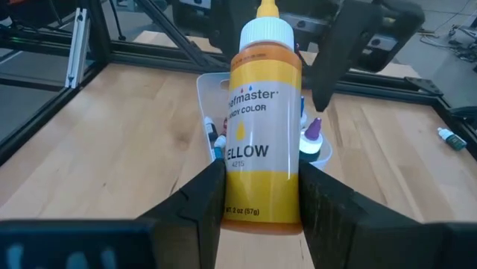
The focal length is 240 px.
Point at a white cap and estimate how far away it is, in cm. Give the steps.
Position in the image: (267, 29)
Opposite edges: (241, 33), (293, 33)
Size in the image = 293 − 241 = 52 px
Physical size ≈ 2.4 cm
Distance from the camera = focal length × physical size / size in the image = 240 × 2.4 / 52 = 11.1 cm
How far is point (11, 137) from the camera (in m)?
0.35
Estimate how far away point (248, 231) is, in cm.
8.2
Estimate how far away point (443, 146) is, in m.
0.43
